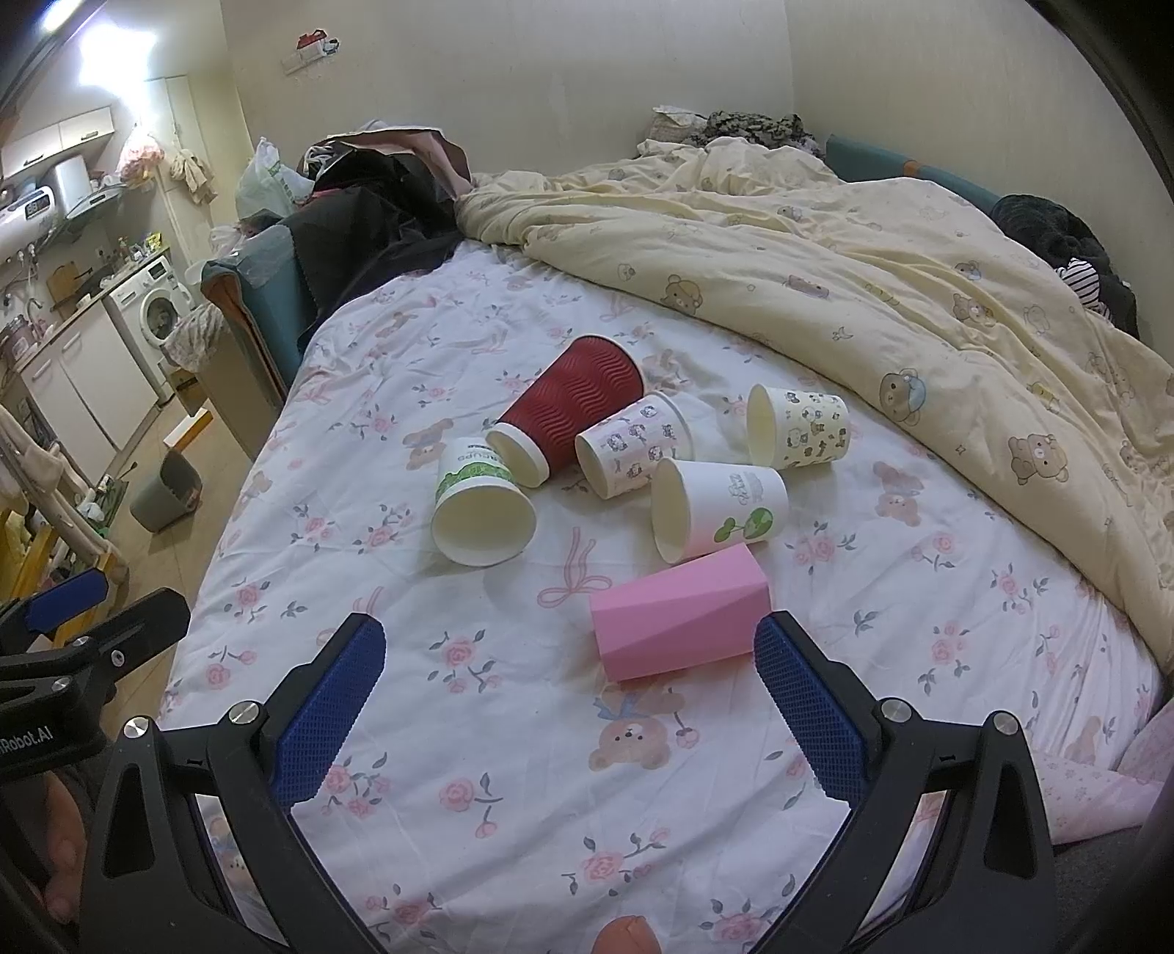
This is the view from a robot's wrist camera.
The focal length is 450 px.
Suppose the pink faceted cup seen at x=679, y=621 gets packed so it sits right over the green-banded white cup seen at x=481, y=503. In the photo, does the pink faceted cup seen at x=679, y=621 move right or left? left
To slide the green globe toward the green-banded white cup seen at x=481, y=503, which way should I push it, right or left, from the camera's view? left
